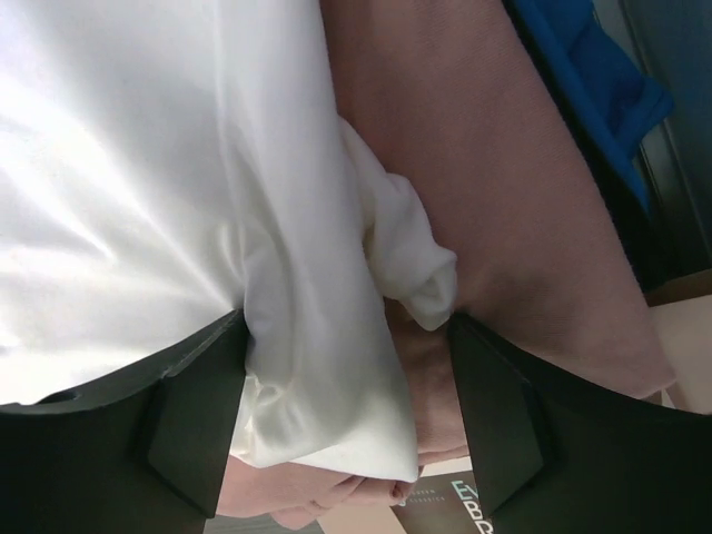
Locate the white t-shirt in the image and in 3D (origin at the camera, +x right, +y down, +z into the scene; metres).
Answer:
(166,168), at (-0.053, -0.027, 0.121)

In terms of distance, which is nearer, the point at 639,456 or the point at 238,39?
the point at 639,456

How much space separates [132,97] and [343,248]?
0.071 m

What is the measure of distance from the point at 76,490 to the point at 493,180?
0.106 meters

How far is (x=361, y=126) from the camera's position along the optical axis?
115mm

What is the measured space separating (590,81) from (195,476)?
16.3 cm

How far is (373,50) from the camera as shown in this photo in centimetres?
10.8

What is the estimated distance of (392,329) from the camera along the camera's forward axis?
0.461 feet

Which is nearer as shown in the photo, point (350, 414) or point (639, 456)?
point (639, 456)

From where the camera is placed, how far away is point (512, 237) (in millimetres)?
116

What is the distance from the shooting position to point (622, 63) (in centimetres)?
14.6

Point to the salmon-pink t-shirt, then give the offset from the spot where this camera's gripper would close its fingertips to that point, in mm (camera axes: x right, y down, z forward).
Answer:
[444, 145], offset (25, -49, -37)

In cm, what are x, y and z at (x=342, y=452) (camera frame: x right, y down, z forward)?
(-0.5, 6.1, 14.3)

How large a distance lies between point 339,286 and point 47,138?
0.100 m

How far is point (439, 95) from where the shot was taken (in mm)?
109

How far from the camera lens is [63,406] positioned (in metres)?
0.061

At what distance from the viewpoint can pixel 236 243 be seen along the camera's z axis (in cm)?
12.3

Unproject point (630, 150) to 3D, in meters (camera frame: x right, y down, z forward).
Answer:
(0.095, -0.041, 0.151)

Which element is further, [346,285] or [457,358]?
[457,358]
